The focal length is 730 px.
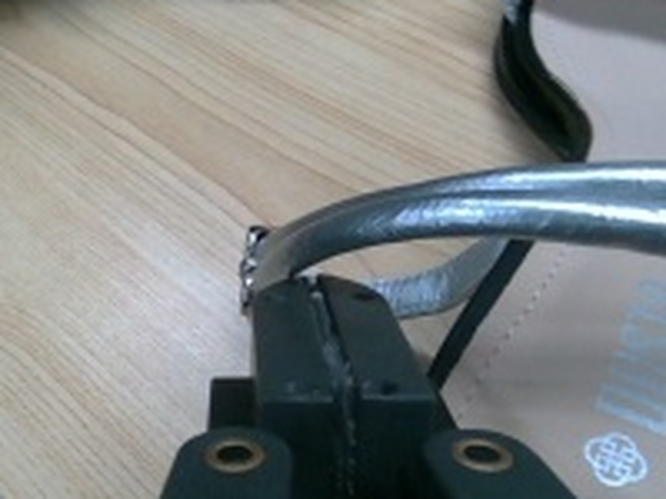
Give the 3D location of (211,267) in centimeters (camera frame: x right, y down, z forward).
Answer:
(-3.0, 0.5, 17.4)

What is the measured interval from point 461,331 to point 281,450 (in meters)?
0.053

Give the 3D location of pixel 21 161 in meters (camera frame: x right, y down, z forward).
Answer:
(-0.088, -0.025, 0.198)

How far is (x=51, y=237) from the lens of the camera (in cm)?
18.1

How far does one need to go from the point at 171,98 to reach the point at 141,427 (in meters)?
0.104

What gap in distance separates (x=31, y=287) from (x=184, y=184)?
0.048 meters

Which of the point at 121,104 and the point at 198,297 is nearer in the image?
the point at 198,297

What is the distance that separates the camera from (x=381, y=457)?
0.072 meters

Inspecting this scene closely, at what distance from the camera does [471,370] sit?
11.1 cm

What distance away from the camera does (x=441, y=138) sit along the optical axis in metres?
0.198

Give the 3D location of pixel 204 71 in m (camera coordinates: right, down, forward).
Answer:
(-0.039, -0.054, 0.219)

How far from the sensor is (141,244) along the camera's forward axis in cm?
17.9

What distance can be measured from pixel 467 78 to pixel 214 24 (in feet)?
0.266

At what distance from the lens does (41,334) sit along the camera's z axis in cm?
16.4

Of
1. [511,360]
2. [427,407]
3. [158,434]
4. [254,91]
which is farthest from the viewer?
[254,91]

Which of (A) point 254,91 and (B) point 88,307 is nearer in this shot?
(B) point 88,307

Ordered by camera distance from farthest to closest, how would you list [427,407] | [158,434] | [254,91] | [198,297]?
1. [254,91]
2. [198,297]
3. [158,434]
4. [427,407]

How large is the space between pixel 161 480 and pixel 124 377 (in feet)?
0.086

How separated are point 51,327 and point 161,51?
0.333 ft

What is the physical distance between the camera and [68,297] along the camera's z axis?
0.170 meters

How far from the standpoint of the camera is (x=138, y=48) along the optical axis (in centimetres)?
22.7

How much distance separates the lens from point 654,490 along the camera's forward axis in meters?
0.101
